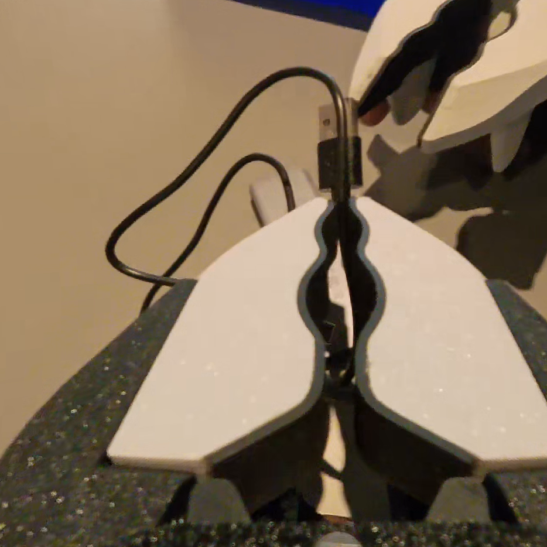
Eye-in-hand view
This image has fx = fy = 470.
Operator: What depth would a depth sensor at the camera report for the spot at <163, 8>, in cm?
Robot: 37.4 cm
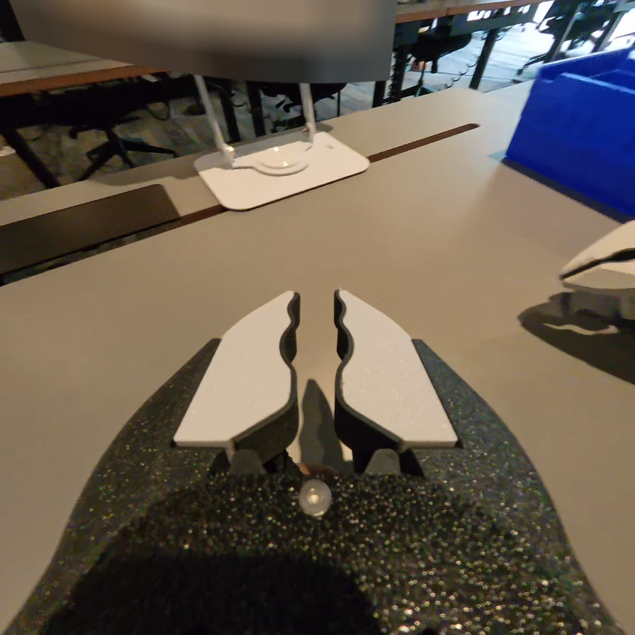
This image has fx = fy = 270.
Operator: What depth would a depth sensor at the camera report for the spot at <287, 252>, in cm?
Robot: 28.7 cm
